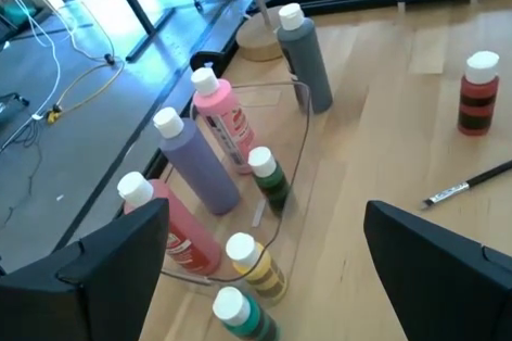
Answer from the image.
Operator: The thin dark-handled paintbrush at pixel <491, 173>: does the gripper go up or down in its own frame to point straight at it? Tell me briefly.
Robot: Move the gripper down.
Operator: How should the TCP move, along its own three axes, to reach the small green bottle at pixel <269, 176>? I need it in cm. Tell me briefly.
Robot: It's 2.8cm right, 9.8cm down and 25.4cm forward.
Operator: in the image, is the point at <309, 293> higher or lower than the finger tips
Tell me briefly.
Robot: The point at <309, 293> is lower in the image.
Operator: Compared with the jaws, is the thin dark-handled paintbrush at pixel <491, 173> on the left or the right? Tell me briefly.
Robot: Looks like right.
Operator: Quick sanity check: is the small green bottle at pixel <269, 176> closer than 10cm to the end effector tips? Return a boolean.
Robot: False
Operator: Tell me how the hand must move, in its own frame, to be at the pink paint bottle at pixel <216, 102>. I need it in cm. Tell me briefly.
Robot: The gripper should go 3.1cm left, 2.9cm down and 30.7cm forward.
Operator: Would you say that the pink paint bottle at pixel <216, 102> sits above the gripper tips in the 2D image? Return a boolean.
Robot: True.
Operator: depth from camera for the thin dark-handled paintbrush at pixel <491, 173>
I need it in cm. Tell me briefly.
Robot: The thin dark-handled paintbrush at pixel <491, 173> sits about 37.0cm away.
